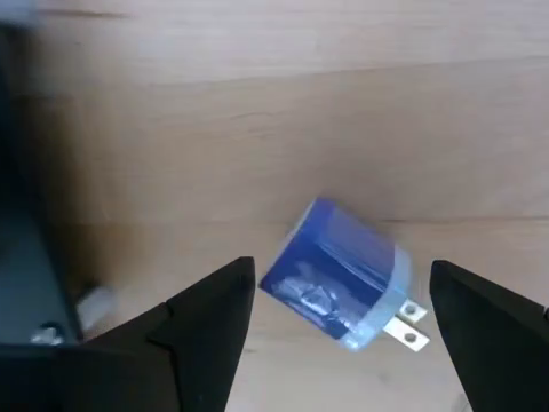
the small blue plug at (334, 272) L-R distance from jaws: 3 mm left.
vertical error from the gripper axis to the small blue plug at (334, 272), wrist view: 6 mm up.
